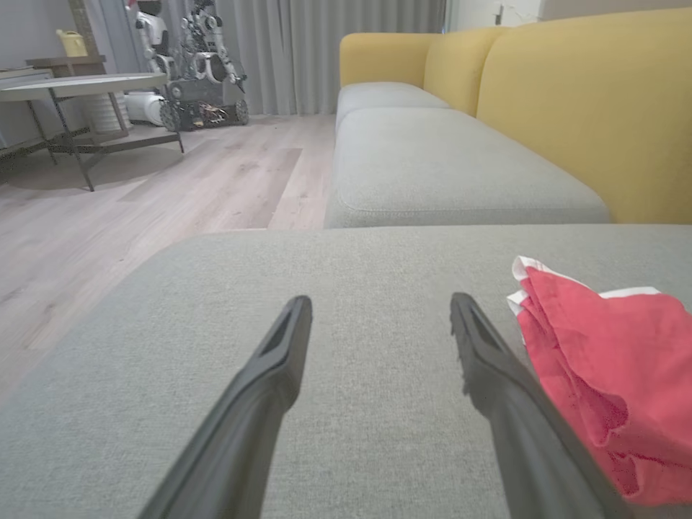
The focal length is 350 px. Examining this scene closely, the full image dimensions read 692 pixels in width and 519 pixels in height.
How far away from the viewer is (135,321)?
1.132 feet

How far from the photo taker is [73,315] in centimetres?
96.5

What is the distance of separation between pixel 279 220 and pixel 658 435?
1.357 meters

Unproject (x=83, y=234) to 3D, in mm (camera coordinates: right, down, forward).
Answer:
(-971, -91, 1375)

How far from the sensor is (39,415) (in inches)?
10.30

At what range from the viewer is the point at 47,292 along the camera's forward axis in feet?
3.498

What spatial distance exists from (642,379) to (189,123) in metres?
3.370

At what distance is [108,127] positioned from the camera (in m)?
2.888

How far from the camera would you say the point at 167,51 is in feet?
10.306

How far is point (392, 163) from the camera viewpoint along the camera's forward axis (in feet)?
2.563

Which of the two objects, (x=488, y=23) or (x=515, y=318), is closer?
(x=515, y=318)

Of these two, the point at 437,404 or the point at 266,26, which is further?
the point at 266,26

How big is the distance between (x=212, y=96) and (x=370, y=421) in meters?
3.412

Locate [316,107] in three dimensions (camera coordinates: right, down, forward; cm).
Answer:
(-28.9, -151.6, 361.6)

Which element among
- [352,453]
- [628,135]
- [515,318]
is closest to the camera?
[352,453]

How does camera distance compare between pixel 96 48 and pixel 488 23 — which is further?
pixel 96 48

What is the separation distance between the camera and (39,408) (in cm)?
26.8

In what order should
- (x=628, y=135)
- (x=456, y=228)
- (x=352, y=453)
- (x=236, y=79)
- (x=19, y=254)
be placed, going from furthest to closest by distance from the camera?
(x=236, y=79) > (x=19, y=254) > (x=628, y=135) > (x=456, y=228) > (x=352, y=453)

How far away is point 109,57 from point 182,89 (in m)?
0.840

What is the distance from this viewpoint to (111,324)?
349 millimetres

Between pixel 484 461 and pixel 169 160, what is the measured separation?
2.425 m

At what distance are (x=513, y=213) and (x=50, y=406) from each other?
0.670 meters

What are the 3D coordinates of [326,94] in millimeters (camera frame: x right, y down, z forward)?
(-179, -1630, 3556)
